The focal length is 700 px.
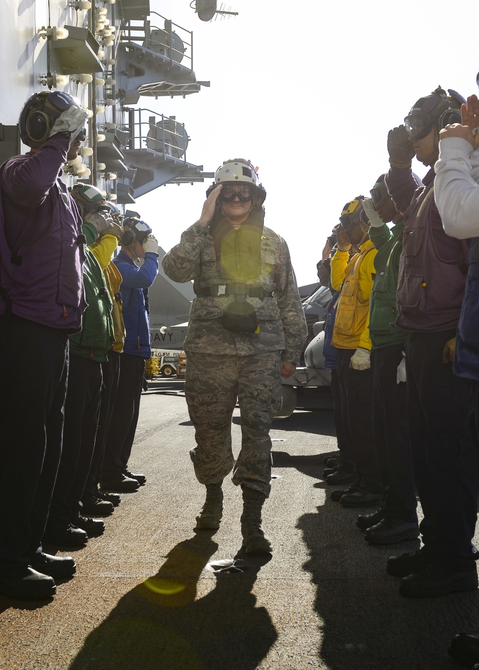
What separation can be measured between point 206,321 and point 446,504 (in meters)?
1.81

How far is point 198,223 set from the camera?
14.2 feet

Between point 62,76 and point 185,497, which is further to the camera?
point 62,76

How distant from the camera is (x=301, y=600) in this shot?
3088 mm

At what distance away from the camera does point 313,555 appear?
12.5ft

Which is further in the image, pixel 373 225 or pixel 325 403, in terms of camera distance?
pixel 325 403

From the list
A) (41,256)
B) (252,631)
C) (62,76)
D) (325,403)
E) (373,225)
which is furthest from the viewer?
(325,403)

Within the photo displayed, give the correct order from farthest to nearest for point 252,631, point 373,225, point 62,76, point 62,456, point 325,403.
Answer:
point 325,403, point 62,76, point 373,225, point 62,456, point 252,631

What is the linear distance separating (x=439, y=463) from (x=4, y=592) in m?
2.03

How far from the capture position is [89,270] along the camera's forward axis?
439 cm

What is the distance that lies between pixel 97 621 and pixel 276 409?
1765 mm

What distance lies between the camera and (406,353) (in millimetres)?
3537

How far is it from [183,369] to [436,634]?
21.2m

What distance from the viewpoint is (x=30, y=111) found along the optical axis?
3.47m

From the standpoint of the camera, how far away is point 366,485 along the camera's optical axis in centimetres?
532

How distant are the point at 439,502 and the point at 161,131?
83.3 feet

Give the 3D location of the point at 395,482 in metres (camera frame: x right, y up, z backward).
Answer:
(0.94, -0.89, -4.19)

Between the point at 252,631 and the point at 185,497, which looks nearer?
the point at 252,631

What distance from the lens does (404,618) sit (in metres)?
2.85

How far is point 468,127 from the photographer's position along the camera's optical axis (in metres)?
2.64

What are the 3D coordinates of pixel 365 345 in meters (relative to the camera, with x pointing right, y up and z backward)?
(0.96, -0.08, -5.28)

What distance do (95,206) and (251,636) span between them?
3.10 meters

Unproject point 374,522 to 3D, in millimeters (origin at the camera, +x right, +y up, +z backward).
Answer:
(838, -1161, -4312)
